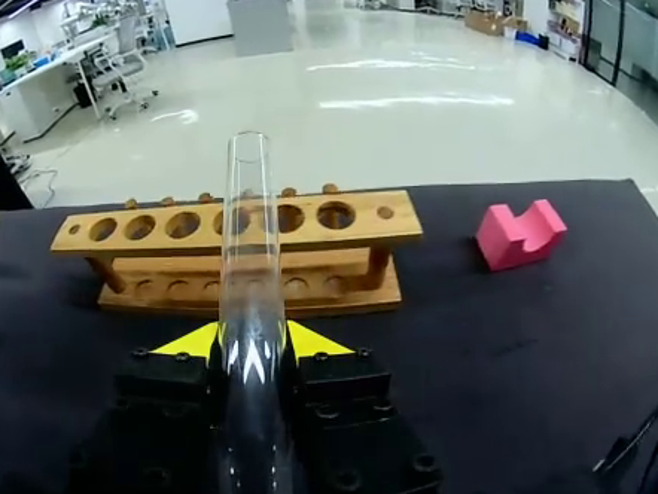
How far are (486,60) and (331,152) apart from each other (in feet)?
9.95

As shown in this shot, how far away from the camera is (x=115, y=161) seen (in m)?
1.75

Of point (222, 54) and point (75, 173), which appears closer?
point (75, 173)

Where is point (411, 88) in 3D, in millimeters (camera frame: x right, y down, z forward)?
(783, -1340, 2448)

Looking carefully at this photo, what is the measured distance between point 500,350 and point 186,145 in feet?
6.92

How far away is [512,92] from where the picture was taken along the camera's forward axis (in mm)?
2548

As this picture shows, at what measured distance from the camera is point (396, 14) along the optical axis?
4585 millimetres

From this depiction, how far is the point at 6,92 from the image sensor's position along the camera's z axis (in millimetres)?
1626

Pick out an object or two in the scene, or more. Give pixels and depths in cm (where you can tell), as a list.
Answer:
- pink notched block (518,234): 22.6 cm
- clear glass test tube (247,268)

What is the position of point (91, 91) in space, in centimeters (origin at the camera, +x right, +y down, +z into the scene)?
(-229.7, -152.8, 217.0)

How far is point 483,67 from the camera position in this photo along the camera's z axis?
9.715 ft

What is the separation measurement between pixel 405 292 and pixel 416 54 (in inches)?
146.22

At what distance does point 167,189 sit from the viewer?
155.0 centimetres

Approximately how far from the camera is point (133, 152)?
1823 mm

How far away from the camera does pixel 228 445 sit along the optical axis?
77mm

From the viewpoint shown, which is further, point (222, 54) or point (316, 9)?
point (316, 9)

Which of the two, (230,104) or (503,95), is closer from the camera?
(230,104)

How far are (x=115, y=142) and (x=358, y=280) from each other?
8.295 ft
